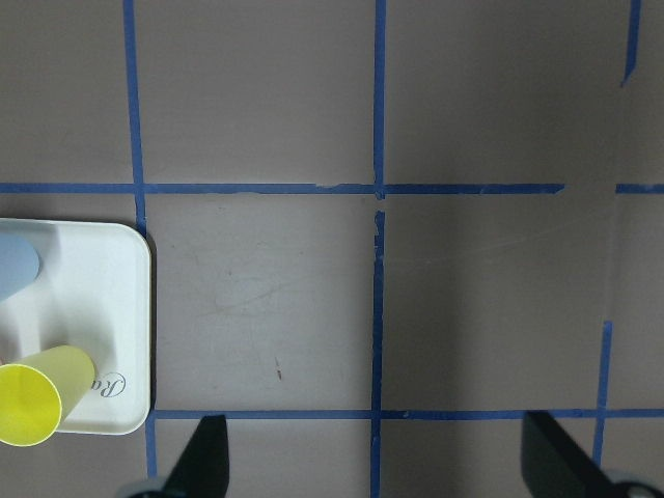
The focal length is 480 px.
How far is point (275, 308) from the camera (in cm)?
49.5
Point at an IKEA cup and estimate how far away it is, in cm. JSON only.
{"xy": [28, 405], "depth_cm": 46.5}
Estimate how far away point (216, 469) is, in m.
0.132
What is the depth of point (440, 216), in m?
0.482
